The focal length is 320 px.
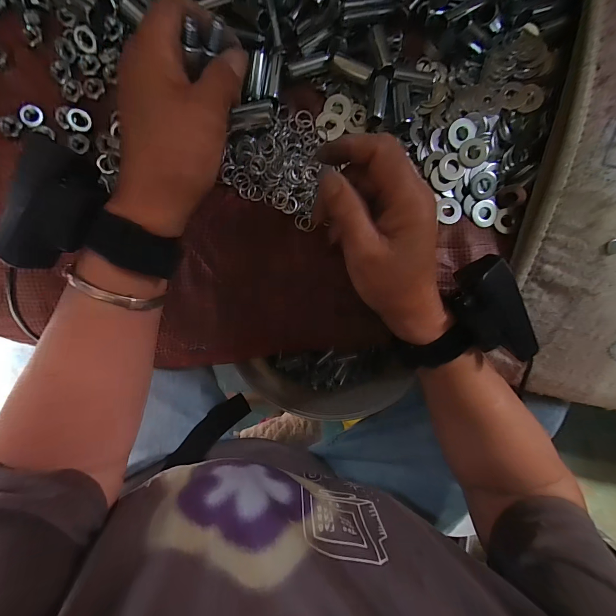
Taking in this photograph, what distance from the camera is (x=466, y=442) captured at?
0.263 meters

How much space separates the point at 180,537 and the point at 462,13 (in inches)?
16.00

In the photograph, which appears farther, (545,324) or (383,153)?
(545,324)

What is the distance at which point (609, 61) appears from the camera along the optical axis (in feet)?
0.715

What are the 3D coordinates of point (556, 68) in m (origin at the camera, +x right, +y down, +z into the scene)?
(0.195, -0.188, 0.248)

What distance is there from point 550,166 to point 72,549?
39.1 cm

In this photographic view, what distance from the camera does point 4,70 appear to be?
9.75 inches

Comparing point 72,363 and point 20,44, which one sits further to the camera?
point 20,44

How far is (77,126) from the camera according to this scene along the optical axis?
0.250m

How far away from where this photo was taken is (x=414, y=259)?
0.614 ft

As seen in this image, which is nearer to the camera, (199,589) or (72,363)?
(199,589)

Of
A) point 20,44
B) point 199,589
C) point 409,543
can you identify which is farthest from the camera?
point 20,44

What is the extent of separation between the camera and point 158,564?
17.5 cm

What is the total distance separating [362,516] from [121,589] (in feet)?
0.521

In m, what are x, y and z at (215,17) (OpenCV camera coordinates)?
(-0.052, -0.163, 0.178)

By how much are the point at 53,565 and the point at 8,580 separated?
1.7cm

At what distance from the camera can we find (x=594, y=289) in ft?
0.763

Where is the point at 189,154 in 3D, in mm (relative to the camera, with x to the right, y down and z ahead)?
(-66, -85, 176)

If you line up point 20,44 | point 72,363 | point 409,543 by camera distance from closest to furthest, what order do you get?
point 72,363 < point 409,543 < point 20,44

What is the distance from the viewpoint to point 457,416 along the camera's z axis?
9.91 inches

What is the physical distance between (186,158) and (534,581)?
13.19 inches

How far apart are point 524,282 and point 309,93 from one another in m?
0.226

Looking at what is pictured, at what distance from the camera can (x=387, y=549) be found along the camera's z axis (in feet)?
0.700
